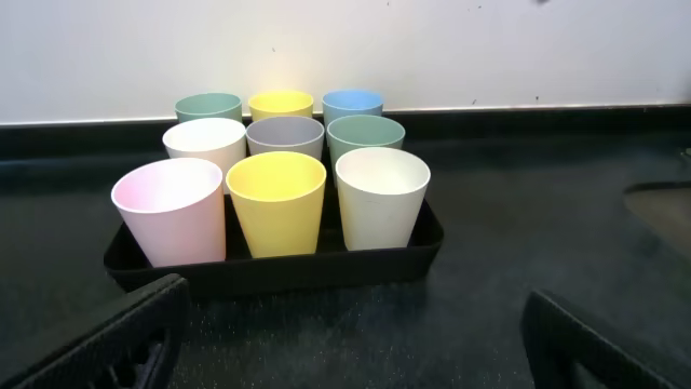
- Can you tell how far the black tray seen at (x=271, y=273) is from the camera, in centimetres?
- roughly 28.1 centimetres
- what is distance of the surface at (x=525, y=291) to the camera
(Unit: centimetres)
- roughly 30.3 centimetres
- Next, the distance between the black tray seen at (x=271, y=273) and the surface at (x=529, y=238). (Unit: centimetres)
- roughly 27.2 centimetres
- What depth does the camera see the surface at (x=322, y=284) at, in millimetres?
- roughly 298 millimetres
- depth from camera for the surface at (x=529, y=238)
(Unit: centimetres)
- roughly 36.9 centimetres
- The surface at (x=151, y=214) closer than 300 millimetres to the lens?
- yep
